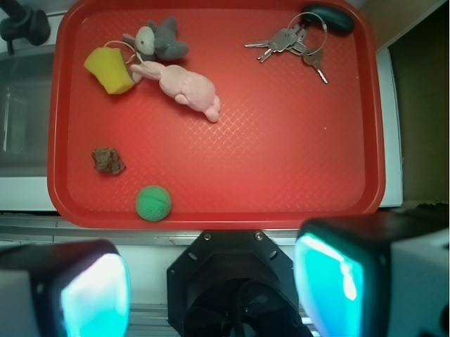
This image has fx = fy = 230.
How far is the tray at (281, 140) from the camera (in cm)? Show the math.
Physical size ~ 40.1 cm
Edge pixels: (50, 114), (381, 114)
Apparent size = 381 - 50 = 331 px
Distance from the camera = focal length * physical size / apparent size = 230 * 40.1 / 331 = 27.9 cm
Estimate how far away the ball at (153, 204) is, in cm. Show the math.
Physical size ~ 3.9 cm
Edge pixels: (153, 185), (153, 221)
Apparent size = 221 - 185 = 36 px
Distance from the camera = focal length * physical size / apparent size = 230 * 3.9 / 36 = 24.9 cm
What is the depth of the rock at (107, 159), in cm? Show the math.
Physical size ~ 3.1 cm
Edge pixels: (105, 147), (111, 174)
Apparent size = sqrt((111 - 105)**2 + (174 - 147)**2) = 28 px
Distance from the camera = focal length * physical size / apparent size = 230 * 3.1 / 28 = 25.5 cm
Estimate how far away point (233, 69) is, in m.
0.284
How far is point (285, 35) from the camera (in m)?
0.283
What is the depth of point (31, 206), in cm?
27.2
